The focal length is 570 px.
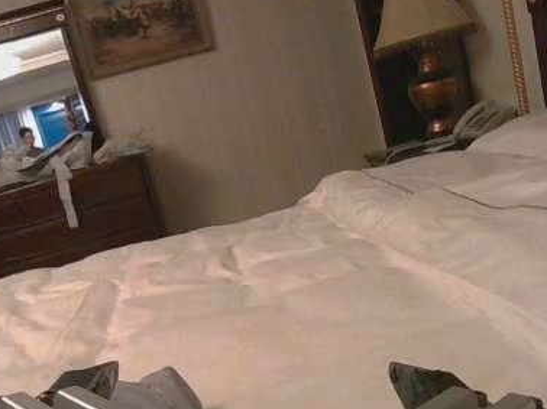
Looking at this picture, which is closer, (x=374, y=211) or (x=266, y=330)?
(x=266, y=330)

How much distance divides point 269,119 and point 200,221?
2.734 feet

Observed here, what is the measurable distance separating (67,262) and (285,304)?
259.8cm

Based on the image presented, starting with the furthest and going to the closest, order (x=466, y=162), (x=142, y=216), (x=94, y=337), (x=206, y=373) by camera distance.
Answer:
(x=142, y=216)
(x=466, y=162)
(x=94, y=337)
(x=206, y=373)

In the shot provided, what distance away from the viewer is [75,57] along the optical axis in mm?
3540

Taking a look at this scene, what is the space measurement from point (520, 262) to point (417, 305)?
0.14 meters

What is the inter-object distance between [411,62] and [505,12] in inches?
51.98

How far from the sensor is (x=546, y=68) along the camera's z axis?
6.976 ft

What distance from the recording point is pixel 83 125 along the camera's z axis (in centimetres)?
358.1

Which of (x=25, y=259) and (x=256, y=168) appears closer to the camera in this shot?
(x=25, y=259)

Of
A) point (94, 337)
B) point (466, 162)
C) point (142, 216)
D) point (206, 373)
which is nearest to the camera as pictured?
point (206, 373)

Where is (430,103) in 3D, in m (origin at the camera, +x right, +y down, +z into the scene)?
(0.691, -0.446, 2.611)

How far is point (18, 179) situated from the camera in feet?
10.42

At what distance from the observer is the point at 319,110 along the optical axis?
3.91 m

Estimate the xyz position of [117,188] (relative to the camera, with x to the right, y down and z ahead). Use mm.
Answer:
(-896, -90, 3212)

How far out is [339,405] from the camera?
1.941ft

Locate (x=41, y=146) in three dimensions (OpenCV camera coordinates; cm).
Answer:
(-147.6, -36.8, 351.8)

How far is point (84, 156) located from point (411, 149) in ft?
6.09

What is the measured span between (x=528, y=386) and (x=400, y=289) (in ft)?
1.10

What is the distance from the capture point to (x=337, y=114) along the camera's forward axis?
394.3cm

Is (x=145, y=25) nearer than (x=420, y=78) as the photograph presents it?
No

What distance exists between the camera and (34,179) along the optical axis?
3183 mm

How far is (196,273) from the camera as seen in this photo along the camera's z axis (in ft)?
4.23
